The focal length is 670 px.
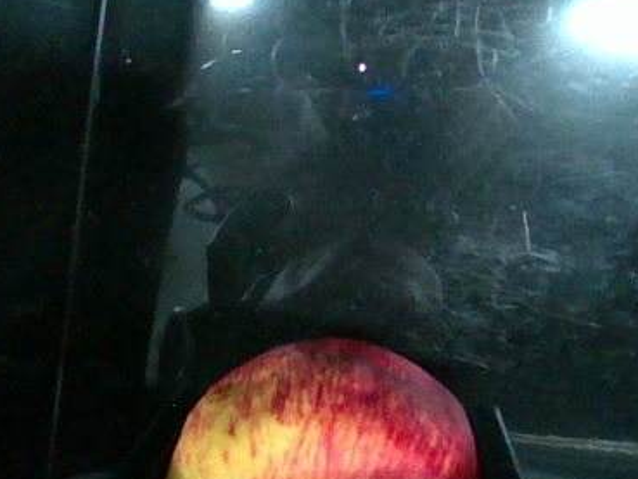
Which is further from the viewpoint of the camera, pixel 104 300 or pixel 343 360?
pixel 104 300

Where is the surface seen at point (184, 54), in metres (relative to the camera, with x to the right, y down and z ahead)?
(-0.033, -0.046, 0.167)

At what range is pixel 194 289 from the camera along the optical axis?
181 millimetres

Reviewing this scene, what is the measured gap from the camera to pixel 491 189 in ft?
0.542

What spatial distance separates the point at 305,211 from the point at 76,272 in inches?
2.52

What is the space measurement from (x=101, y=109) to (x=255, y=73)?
4.1 cm

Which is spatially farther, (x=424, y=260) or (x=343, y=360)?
(x=424, y=260)

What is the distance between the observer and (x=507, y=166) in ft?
0.536

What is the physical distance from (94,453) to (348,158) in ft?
0.366

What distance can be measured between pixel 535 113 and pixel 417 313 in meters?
0.059

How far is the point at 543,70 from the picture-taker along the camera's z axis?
0.513ft

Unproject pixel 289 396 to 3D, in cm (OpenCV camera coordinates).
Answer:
(-0.5, 2.9, 12.8)

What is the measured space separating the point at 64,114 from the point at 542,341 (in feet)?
0.447

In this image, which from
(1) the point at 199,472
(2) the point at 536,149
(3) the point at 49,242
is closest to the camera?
(1) the point at 199,472

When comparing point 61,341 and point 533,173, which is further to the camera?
point 61,341

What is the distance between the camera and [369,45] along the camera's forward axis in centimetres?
16.1

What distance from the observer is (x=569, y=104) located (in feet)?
0.517

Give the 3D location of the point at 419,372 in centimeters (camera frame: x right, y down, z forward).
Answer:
(2.2, 2.9, 14.6)

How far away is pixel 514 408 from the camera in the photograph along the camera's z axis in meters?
0.179

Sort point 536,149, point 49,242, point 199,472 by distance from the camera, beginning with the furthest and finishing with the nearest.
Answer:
1. point 49,242
2. point 536,149
3. point 199,472

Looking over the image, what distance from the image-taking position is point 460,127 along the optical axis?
0.162 meters

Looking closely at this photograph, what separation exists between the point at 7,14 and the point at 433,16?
0.346ft

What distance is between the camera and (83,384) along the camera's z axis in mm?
192
